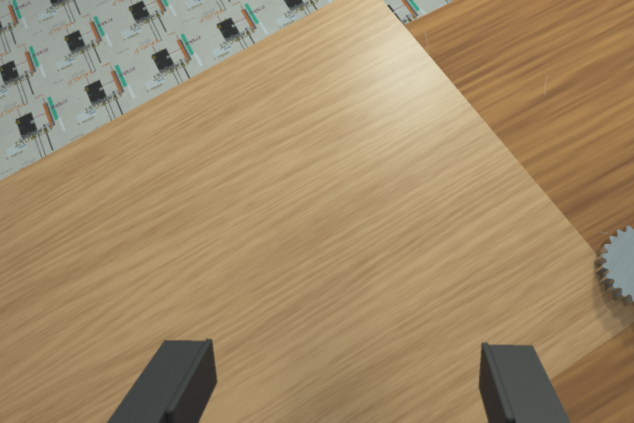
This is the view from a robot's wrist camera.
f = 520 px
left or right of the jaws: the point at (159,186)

That's left.

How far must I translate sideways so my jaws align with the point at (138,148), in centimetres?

Estimate: 13.8 cm to the left.

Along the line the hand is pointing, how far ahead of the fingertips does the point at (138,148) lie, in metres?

Approximately 0.182 m.

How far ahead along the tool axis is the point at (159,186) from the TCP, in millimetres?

Approximately 165 mm.

